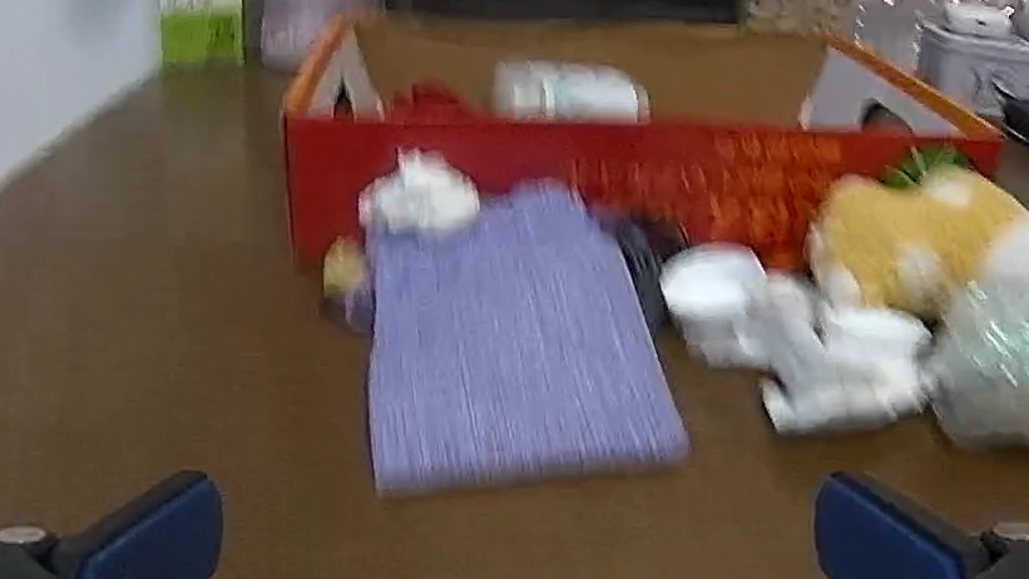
Tell me how wide the purple cloth near (510, 361) is.
(A) 2.9cm
(B) 5.3cm
(C) 9.5cm
C
i need the depth for the purple cloth near (510, 361)
(A) 15.9cm
(B) 31.1cm
(C) 119.0cm
(D) 60.8cm
B
How far does the red cardboard box lie from the point of view of this shot?
(A) 118.8cm
(B) 39.4cm
(C) 68.4cm
(D) 206.4cm
B
